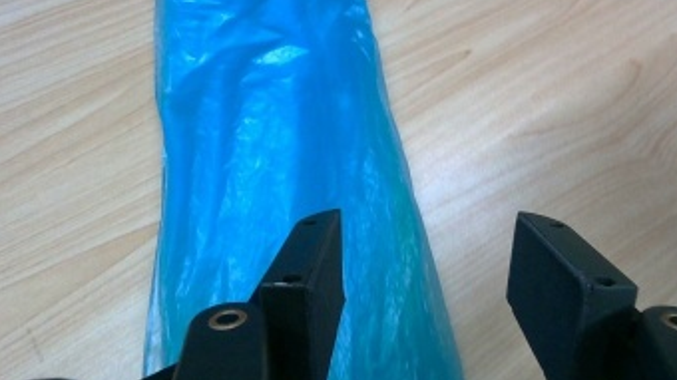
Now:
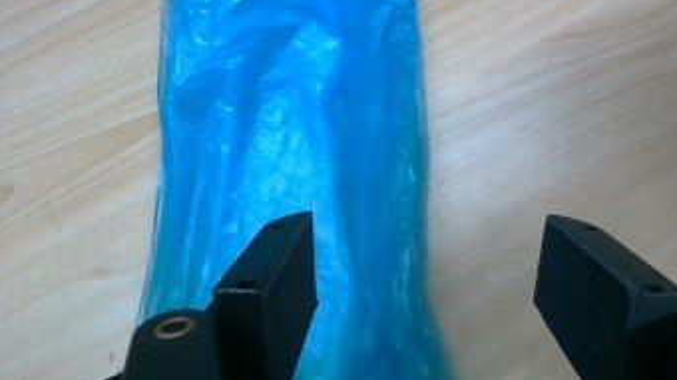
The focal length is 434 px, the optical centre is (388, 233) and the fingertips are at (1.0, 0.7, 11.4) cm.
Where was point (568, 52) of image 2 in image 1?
[531, 148]
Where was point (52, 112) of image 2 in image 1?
[34, 234]
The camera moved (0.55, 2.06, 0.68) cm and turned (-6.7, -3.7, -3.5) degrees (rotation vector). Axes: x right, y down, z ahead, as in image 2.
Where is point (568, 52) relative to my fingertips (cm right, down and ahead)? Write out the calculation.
In image 1: (531, 148)
Lens distortion: small
With the camera's turn undone = (531, 148) rotated by (6.7, 3.7, 3.5) degrees = (574, 101)
Parallax in y = 101 − 52 = 49 px
Pixels from centre = 101 − 233 = -132 px
Depth = (focal length × move down − pixels from centre × move ahead) ÷ parallax = (434 × 2.06 − (-132) × 0.68) ÷ 49 = (894.04 − (-89.76)) ÷ 49 = 983.8 ÷ 49 = 20.1 cm
Right of the camera = (x − centre x) × depth ÷ focal length = (568 − 388) × 20.1 ÷ 434 = 8.3 cm
Down from the camera = (y − centre y) × depth ÷ focal length = (52 − 233) × 20.1 ÷ 434 = -8.4 cm
From the fingertips = (right, down, depth) − fingertips = (8.3, -8.4, 20.1) − (1.0, 0.7, 11.4) = (7.3, -9.1, 8.7) cm
Between the fingers? no
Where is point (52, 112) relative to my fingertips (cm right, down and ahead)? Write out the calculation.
In image 1: (34, 234)
Lens distortion: small
With the camera's turn undone = (34, 234) rotated by (6.7, 3.7, 3.5) degrees = (78, 164)
Parallax in y = 164 − 112 = 52 px
Pixels from centre = 164 − 233 = -69 px
Depth = (focal length × move down − pixels from centre × move ahead) ÷ parallax = (434 × 2.06 − (-69) × 0.68) ÷ 52 = (894.04 − (-46.92)) ÷ 52 = 940.96 ÷ 52 = 18.1 cm
Right of the camera ≈ -14.2 cm
Down from the camera ≈ -5.1 cm
From the fingertips = (right, down, depth) − fingertips = (-14.2, -5.1, 18.1) − (1.0, 0.7, 11.4) = (-15.2, -5.8, 6.7) cm
Between the fingers? no
